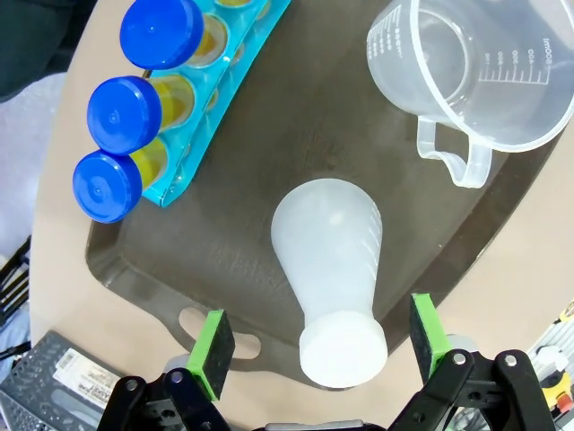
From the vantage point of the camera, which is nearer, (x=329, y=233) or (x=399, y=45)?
(x=399, y=45)

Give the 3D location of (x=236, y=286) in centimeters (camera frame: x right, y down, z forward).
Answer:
(-4.7, 5.8, 28.3)

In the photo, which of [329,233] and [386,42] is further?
[329,233]

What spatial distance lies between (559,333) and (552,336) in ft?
0.08

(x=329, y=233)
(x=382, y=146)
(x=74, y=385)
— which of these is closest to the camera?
(x=329, y=233)

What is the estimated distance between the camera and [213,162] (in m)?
0.24

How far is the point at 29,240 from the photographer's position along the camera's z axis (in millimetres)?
1237

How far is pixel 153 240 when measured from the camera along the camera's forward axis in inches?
10.53

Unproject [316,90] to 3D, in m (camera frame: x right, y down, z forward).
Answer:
(0.019, -0.091, 0.214)

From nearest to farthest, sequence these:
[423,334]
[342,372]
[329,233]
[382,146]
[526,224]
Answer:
1. [423,334]
2. [342,372]
3. [329,233]
4. [382,146]
5. [526,224]

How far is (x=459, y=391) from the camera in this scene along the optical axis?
0.08 m

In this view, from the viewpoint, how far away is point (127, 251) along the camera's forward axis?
10.82 inches

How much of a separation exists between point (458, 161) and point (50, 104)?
5.051 ft

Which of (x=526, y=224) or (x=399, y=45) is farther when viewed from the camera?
(x=526, y=224)

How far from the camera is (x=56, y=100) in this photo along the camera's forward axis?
1.07 metres

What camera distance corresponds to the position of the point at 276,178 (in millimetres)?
241

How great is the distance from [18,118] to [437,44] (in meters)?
1.71

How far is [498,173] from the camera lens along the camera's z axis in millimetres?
231

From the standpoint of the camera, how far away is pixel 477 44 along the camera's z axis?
19.3cm

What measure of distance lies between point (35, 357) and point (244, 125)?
371mm

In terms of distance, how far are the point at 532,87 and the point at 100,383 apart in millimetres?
494

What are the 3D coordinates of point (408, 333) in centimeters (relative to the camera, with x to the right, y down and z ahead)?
(10.6, 10.0, 26.6)

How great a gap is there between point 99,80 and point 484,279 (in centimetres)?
39.2
